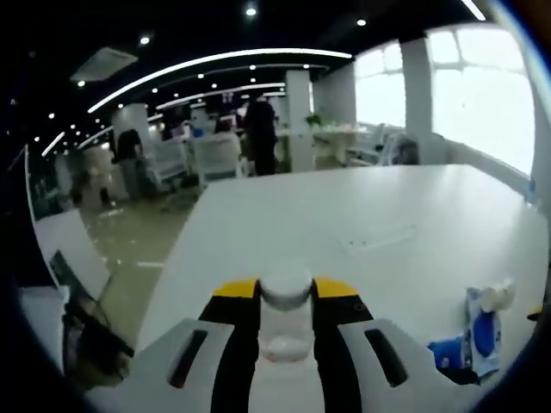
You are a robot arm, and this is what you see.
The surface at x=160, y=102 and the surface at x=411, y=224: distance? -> around 234.1 in
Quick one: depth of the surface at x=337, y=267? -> around 14.0 in
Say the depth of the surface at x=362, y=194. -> around 25.8 in
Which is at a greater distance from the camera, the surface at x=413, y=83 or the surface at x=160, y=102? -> the surface at x=160, y=102
